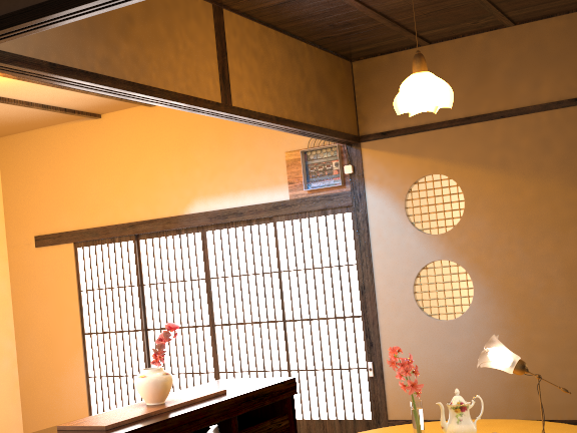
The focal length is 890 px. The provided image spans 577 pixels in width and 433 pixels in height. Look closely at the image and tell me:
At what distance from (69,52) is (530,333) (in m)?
3.69

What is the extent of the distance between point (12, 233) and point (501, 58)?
14.9ft

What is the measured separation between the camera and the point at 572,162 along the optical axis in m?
5.88

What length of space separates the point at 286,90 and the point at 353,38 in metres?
0.71

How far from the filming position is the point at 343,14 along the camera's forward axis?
5.36 meters

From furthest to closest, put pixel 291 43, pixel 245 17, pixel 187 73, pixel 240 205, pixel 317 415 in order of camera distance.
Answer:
pixel 317 415 → pixel 240 205 → pixel 291 43 → pixel 245 17 → pixel 187 73

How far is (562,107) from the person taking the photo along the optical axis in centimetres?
591

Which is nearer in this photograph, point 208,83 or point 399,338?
point 208,83

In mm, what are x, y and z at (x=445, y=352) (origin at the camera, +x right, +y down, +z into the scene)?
(1079, 941, 6220)

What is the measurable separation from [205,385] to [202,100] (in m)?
1.57

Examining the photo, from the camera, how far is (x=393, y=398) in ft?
20.9

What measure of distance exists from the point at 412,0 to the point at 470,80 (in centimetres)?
111

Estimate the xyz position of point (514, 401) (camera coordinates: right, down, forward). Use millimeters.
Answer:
(1496, 1232, 6007)

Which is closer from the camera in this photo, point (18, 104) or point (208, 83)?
point (208, 83)

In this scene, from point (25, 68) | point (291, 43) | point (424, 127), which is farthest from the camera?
point (424, 127)

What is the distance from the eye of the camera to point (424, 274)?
777 cm

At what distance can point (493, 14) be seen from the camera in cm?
571

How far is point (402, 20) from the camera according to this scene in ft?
18.5

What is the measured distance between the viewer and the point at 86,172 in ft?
25.1

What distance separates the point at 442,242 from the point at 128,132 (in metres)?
2.83

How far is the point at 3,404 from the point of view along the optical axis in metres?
7.77

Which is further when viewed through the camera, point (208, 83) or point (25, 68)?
point (208, 83)

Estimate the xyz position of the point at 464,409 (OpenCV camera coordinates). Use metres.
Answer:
(0.80, 0.88, 4.12)
